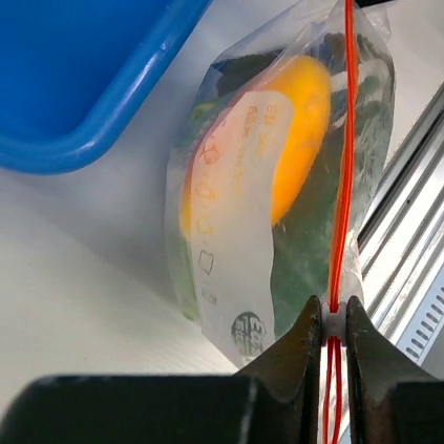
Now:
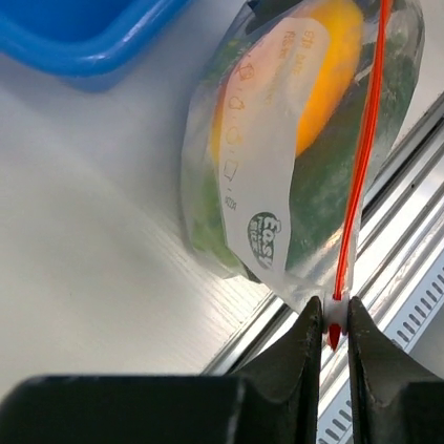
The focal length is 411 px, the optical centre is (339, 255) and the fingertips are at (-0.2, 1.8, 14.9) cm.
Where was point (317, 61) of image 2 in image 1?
[281, 136]
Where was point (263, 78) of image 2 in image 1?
[228, 161]
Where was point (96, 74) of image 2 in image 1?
[79, 167]
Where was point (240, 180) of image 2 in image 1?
[218, 274]
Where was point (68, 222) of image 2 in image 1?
[65, 297]
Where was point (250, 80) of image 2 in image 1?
[215, 164]
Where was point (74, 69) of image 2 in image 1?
[58, 167]
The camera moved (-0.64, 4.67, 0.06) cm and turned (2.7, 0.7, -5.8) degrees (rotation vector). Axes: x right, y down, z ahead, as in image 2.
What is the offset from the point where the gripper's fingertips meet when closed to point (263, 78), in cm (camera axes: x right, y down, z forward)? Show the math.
In image 1: (228, 161)
Lens distortion: small
With the camera's turn undone = (228, 161) rotated by (-2.7, -0.7, 5.8) degrees = (233, 170)
Disparity in y = 170 - 78 = 92 px
Pixels from centre = 170 - 255 = -85 px
Depth = (focal length × move down - pixels from centre × move ahead) / disparity = (411 × 4.67 - (-85) × 0.06) / 92 = (1919.37 - (-5.1)) / 92 = 1924.47 / 92 = 20.9 cm
Right of the camera = (x - centre x) × depth / focal length = (263 - 339) × 20.9 / 411 = -3.9 cm
Down from the camera = (y - centre y) × depth / focal length = (78 - 255) × 20.9 / 411 = -9.0 cm
Offset = (right, down, depth) - fingertips = (-3.9, -9.0, 20.9) - (-0.2, 1.8, 14.9) = (-3.7, -10.8, 6.0) cm
Between the fingers? no
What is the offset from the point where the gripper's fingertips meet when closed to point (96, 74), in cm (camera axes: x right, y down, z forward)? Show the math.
In image 1: (79, 167)
Lens distortion: small
With the camera's turn undone = (79, 167) rotated by (-2.7, -0.7, 5.8) degrees = (84, 161)
Disparity in y = 161 - 74 = 87 px
Pixels from centre = 161 - 255 = -94 px
Depth = (focal length × move down - pixels from centre × move ahead) / disparity = (411 × 4.67 - (-94) × 0.06) / 87 = (1919.37 - (-5.64)) / 87 = 1925.01 / 87 = 22.1 cm
Right of the camera ≈ -13.2 cm
Down from the camera ≈ -9.9 cm
Offset = (right, down, depth) - fingertips = (-13.2, -9.9, 22.1) - (-0.2, 1.8, 14.9) = (-13.0, -11.7, 7.2) cm
Between the fingers? no
